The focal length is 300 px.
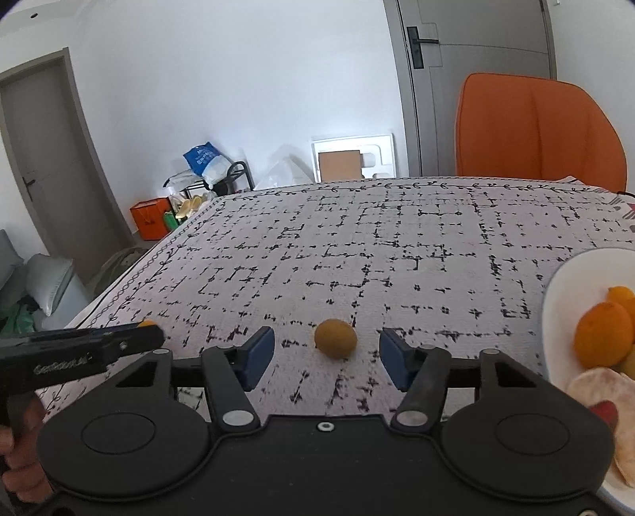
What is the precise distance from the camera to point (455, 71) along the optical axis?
1.17 m

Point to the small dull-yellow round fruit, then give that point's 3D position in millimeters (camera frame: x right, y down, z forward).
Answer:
(335,338), at (6, 48, 182)

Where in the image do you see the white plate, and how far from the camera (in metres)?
[556,302], 0.140 metres

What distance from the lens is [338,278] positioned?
25.1 cm

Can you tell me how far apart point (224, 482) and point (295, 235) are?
30.2cm

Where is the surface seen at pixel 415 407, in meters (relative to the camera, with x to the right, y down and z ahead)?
(0.021, 0.034, 0.060)

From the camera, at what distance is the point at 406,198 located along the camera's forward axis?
1.183 ft

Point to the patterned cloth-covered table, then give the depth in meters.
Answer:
[397, 246], 0.276 meters

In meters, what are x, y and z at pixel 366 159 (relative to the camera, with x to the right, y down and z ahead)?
(0.228, -0.576, 1.586)

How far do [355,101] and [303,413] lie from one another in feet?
5.26

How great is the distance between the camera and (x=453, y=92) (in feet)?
4.06

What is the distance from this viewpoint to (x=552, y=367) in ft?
0.35

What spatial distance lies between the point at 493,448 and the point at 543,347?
108mm

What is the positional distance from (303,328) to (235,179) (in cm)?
171.2

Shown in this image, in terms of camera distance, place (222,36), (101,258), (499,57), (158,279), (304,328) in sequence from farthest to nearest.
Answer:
(101,258), (222,36), (499,57), (158,279), (304,328)

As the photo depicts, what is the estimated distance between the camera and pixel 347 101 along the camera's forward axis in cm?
144.2

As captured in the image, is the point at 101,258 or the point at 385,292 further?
the point at 101,258

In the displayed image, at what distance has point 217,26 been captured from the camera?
1275 mm

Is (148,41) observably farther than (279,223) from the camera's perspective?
Yes

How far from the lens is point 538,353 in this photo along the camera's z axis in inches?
5.92
